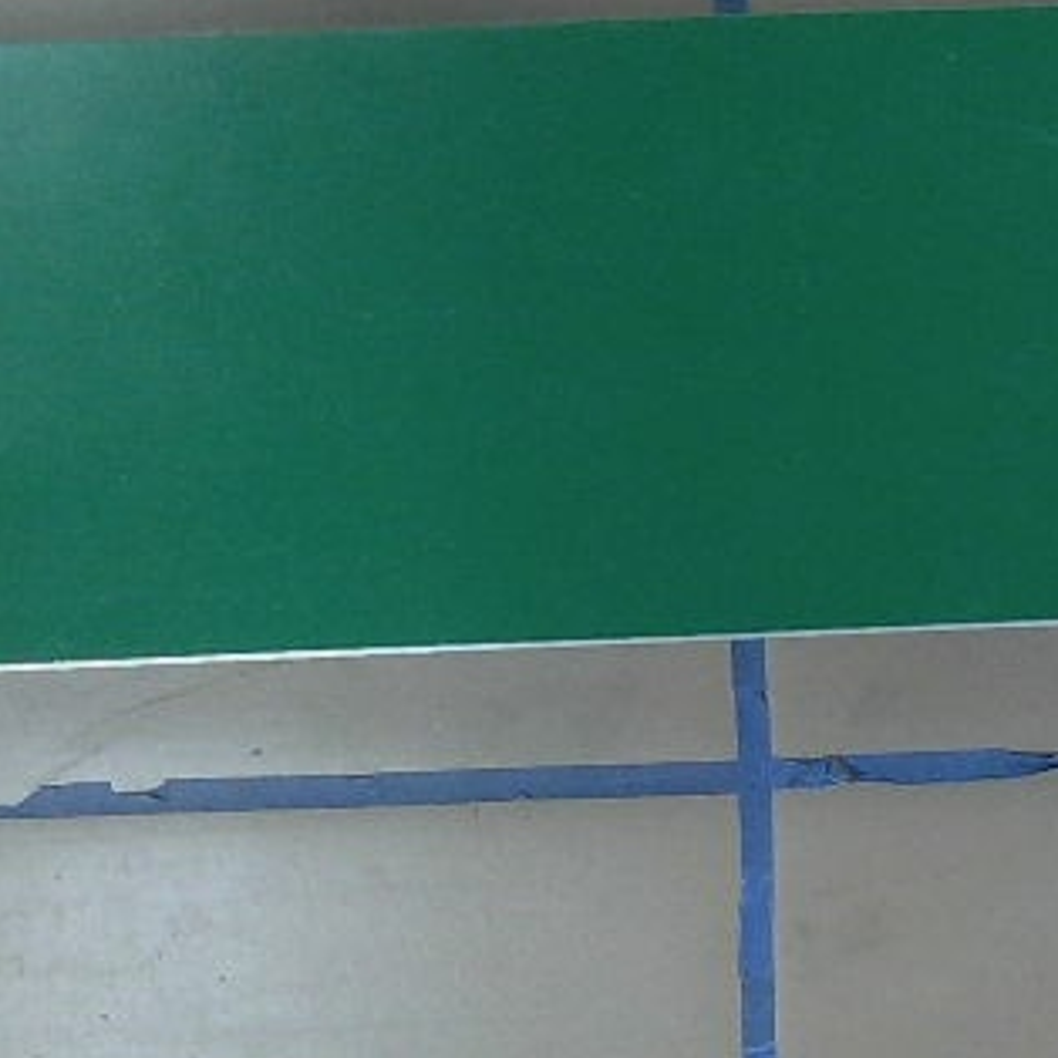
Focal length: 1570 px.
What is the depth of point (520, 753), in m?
0.468
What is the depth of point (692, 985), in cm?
47.8
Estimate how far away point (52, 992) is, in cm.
47.3
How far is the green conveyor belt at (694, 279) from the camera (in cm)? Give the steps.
Actual span ≈ 14.7 cm
Opposite edges: (684, 24), (709, 630)
Apparent span = √((709 - 684)² + (630 - 24)²) = 607 px
Distance = focal length × actual span / apparent span = 1570 × 14.7 / 607 = 38.0 cm
